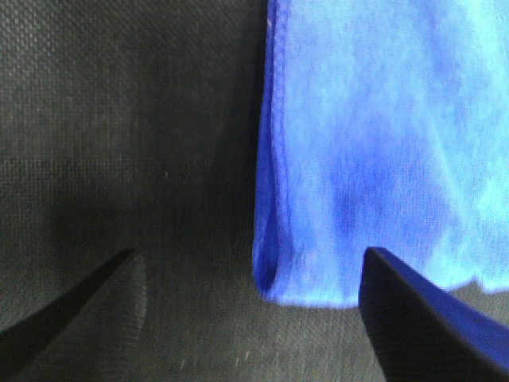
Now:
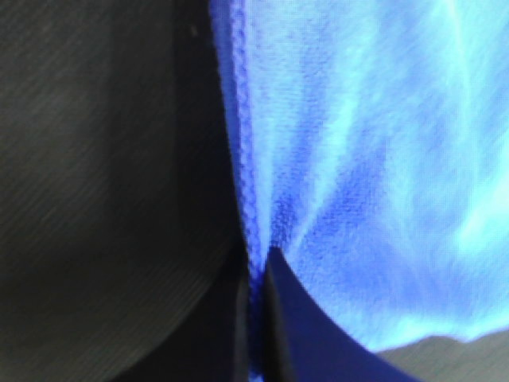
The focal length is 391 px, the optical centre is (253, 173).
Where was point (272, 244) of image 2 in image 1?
moved
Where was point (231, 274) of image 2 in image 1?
on the gripper
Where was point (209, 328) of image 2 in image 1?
on the gripper
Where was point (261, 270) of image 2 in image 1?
on the gripper
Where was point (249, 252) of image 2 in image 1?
on the gripper
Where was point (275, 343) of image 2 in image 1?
on the gripper
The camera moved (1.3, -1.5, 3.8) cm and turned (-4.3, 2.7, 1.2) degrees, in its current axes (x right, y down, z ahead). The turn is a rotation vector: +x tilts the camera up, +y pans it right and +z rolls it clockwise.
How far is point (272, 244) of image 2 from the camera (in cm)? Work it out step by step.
In image 1: it moved, so can't triangulate
Depth ≈ 11.7 cm
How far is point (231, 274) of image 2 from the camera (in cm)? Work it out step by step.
In image 1: it moves with the camera, so can't triangulate
Depth ≈ 9.8 cm
